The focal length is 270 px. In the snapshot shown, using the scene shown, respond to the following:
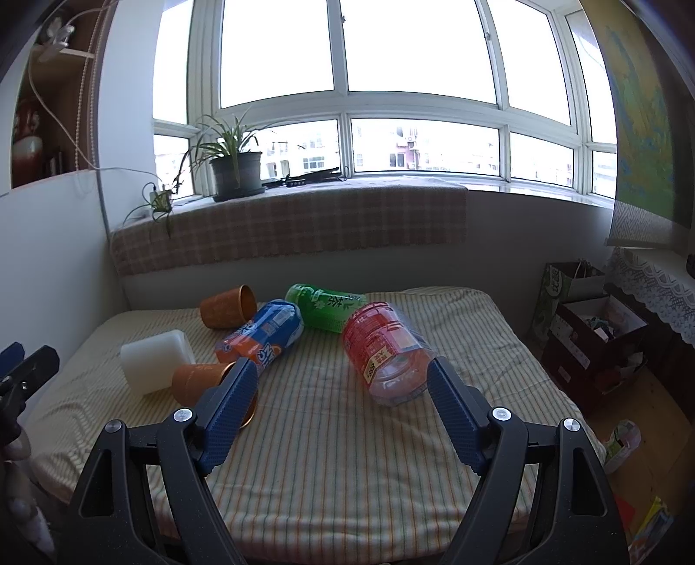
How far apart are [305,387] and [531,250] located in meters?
0.650

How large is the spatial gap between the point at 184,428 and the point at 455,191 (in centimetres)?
59.4

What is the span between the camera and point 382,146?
45.89 inches

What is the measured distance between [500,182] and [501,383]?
50.85 inches

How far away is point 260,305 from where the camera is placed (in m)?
0.492

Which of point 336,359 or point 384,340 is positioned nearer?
point 384,340

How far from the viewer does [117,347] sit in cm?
36.7

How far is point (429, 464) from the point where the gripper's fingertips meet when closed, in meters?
0.154

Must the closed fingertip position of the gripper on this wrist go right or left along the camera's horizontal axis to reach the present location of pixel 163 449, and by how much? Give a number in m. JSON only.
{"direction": "left", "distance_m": 0.051}

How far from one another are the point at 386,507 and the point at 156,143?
1245 millimetres

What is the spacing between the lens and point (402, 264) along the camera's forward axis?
0.583 metres

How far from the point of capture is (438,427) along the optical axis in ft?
0.740

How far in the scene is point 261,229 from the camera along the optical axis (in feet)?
1.787

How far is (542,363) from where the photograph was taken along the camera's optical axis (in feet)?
1.826

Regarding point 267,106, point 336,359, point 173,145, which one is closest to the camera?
point 336,359

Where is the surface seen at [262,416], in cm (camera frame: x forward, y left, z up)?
(25.9, 8.7, -13.8)

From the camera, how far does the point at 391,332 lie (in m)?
0.257

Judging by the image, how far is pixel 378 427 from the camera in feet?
0.781

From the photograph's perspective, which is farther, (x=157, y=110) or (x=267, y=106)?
(x=267, y=106)

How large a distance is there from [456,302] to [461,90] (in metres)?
1.304

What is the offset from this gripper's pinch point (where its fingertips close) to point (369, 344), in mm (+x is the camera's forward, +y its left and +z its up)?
(130, -25, -18)

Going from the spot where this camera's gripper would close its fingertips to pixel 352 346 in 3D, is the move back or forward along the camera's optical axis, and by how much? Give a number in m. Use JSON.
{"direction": "forward", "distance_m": 0.149}

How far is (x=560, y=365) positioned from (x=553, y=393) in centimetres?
38.8

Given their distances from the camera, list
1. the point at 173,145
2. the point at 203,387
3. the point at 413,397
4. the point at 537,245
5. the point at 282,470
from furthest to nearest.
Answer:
1. the point at 173,145
2. the point at 537,245
3. the point at 413,397
4. the point at 203,387
5. the point at 282,470

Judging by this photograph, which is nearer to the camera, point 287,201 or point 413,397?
point 413,397

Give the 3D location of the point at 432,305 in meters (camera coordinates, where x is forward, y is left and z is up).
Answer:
(0.427, -0.149, -0.028)

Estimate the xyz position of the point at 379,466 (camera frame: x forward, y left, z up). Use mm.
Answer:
(198, -33, -157)
